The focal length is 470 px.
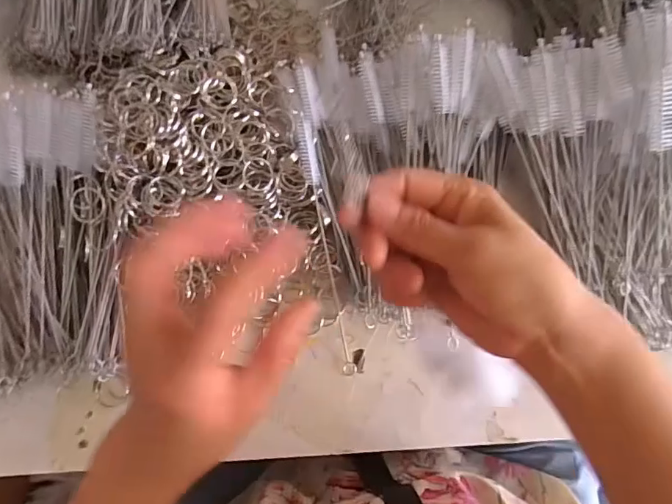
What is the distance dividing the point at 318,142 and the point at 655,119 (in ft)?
0.792

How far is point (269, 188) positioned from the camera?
366 millimetres

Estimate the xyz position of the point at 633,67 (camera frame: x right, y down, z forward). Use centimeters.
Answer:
(21.4, -13.3, 34.9)

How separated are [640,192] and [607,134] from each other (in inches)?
2.05

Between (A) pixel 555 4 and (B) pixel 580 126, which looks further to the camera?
(A) pixel 555 4

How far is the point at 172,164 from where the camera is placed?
340mm

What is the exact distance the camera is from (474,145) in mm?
374

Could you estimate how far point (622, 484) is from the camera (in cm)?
25.8

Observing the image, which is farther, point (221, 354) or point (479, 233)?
point (479, 233)

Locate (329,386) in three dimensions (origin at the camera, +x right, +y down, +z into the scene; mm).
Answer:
(-5, 103, 363)

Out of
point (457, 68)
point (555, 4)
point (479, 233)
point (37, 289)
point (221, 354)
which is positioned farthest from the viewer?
point (555, 4)

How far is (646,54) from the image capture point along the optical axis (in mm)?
340

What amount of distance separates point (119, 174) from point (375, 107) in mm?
200

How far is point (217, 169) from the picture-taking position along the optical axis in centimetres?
35.7

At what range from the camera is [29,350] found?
0.320m

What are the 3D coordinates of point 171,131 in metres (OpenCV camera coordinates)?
(-0.119, -0.087, 0.338)

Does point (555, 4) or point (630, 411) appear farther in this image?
point (555, 4)

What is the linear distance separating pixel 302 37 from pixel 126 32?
6.07 inches

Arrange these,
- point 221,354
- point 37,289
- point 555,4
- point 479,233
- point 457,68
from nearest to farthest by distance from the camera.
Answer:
point 221,354
point 479,233
point 37,289
point 457,68
point 555,4

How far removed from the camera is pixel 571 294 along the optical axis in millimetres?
221

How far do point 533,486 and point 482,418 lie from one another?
7.6 cm

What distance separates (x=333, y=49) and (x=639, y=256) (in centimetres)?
29.5

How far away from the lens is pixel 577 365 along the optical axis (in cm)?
22.6
